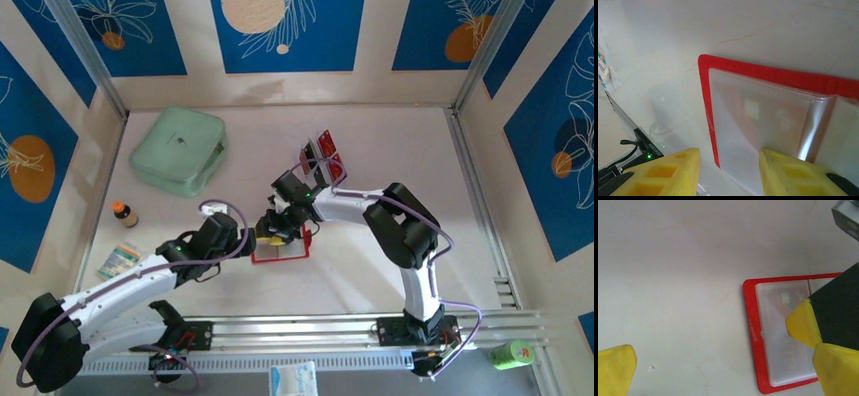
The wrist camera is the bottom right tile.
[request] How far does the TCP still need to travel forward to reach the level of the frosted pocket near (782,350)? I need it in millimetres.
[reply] 62mm ahead.
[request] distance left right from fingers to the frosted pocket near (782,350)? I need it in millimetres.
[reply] My estimate is 58mm right.
